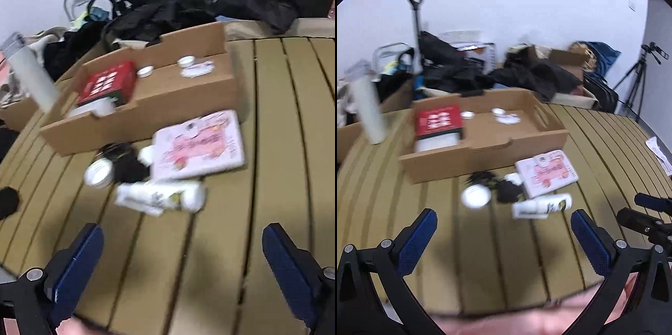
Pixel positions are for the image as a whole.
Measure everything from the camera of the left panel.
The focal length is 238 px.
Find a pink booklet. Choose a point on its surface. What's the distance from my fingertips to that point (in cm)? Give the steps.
Where the fingertips would meet: at (184, 226), depth ≈ 12.9 cm
Pink booklet: at (200, 145), depth ≈ 26.2 cm
Ahead = object depth - fingertip depth = 26.2 - 12.9 = 13.3 cm
Right of the fingertips ≈ 1.9 cm
Down from the fingertips ≈ -5.5 cm
Total distance = √(ahead² + right² + down²) = √(13.3² + 1.9² + (-5.5)²) = 14.5 cm
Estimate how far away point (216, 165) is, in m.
0.243
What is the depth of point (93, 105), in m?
0.372
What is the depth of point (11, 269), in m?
0.262
